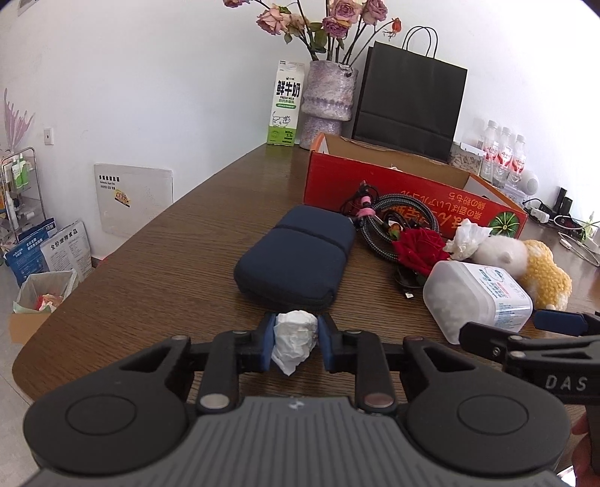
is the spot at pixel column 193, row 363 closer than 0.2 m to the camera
yes

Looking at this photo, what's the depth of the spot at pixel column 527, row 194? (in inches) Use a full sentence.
The spot at pixel column 527, row 194 is at a depth of 26.0 in.

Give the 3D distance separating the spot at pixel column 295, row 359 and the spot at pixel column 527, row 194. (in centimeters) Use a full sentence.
In the real scene, the spot at pixel column 295, row 359 and the spot at pixel column 527, row 194 are separated by 93.6 cm, point to point.

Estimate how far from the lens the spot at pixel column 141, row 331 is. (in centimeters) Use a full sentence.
From the viewpoint of this photo, the spot at pixel column 141, row 331 is 15.0 cm away.

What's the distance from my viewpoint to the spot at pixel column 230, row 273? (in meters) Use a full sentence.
From the lens, the spot at pixel column 230, row 273 is about 0.215 m away.

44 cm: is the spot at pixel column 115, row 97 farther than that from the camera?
yes

